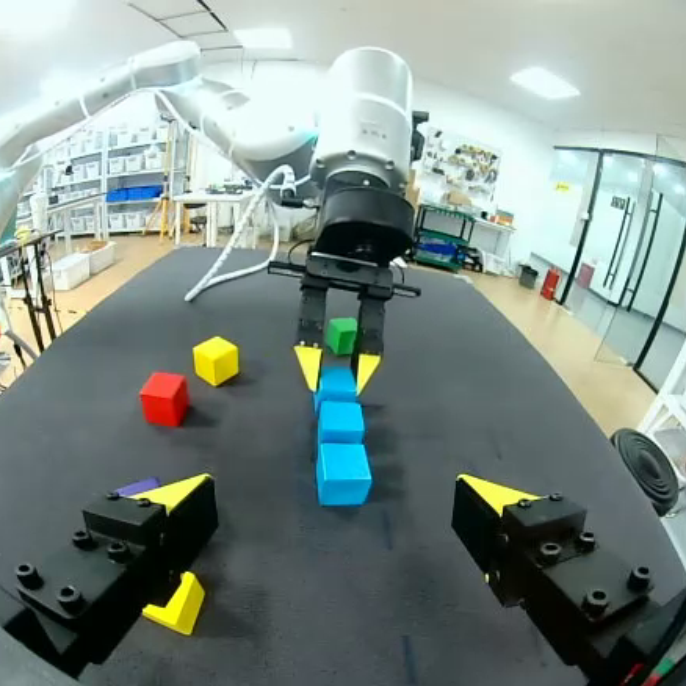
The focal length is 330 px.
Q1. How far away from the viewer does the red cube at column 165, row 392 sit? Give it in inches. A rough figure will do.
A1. 9 inches

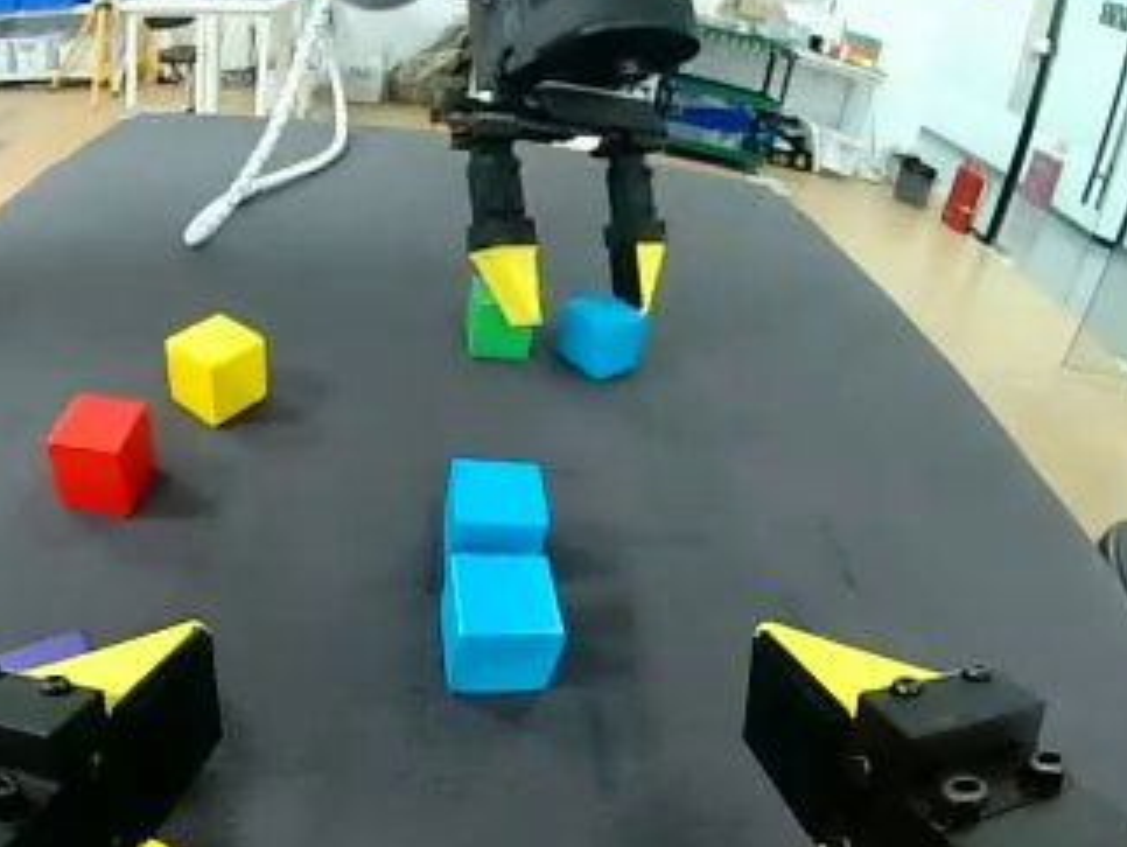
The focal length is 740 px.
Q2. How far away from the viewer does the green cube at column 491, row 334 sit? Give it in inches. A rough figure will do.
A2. 14 inches

